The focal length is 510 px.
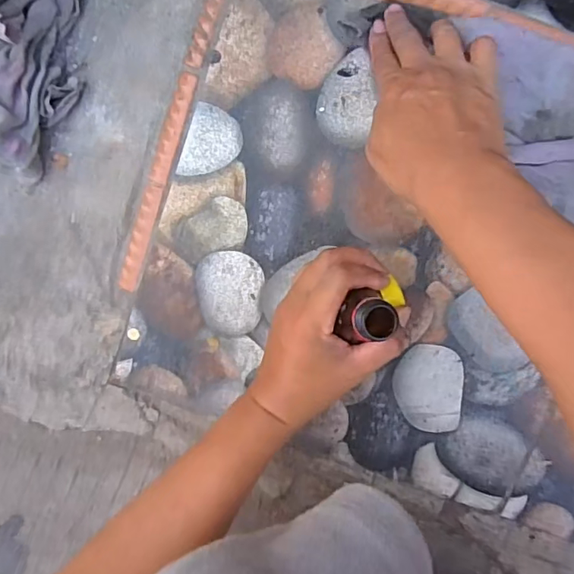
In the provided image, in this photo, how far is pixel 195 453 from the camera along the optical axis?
0.376 meters

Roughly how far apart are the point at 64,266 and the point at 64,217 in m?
0.047

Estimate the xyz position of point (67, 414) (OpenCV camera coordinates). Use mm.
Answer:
(-208, 119, 487)

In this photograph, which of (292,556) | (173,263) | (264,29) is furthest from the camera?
(173,263)

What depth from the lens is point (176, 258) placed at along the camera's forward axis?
457mm

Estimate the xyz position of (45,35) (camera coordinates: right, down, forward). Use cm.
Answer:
(-21.9, -22.9, 45.2)

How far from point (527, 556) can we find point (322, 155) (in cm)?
44.1

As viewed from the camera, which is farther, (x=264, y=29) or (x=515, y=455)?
(x=515, y=455)

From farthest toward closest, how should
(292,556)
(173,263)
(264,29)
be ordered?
(173,263) > (264,29) > (292,556)

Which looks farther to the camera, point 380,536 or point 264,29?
point 264,29

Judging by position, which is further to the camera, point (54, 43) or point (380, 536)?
point (54, 43)

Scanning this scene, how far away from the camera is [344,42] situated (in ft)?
1.356

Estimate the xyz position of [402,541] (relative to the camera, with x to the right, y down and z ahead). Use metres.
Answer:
(0.051, 0.113, 0.234)

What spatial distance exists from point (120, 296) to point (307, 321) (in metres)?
0.200

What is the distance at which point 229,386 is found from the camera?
1.589 ft

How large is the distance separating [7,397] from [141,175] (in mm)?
248

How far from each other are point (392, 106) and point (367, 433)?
0.302 m

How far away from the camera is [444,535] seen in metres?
0.516

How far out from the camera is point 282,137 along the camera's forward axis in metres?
0.431

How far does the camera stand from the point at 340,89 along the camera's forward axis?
422mm

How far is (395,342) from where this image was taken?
376mm

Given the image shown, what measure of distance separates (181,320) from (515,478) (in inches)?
13.81

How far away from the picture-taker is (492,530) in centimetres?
51.6
